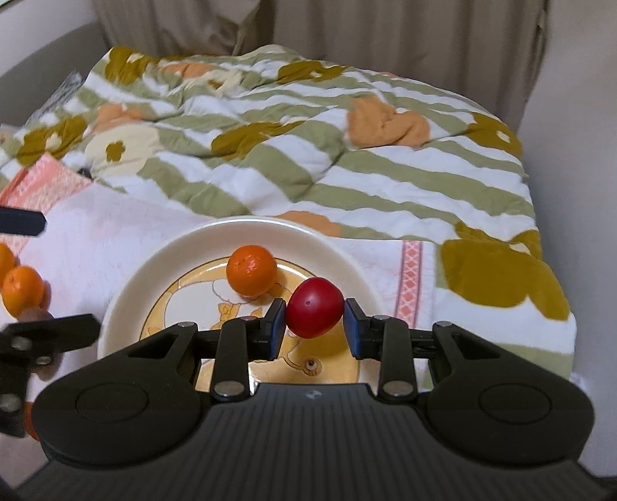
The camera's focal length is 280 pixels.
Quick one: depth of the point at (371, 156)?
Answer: I'd say 62.8cm.
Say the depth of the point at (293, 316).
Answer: Maybe 13.7cm.
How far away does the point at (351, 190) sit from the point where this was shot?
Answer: Close to 56.4cm.
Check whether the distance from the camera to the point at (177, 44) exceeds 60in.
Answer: No
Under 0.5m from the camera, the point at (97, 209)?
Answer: Yes
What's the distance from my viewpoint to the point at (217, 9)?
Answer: Around 86.6cm.
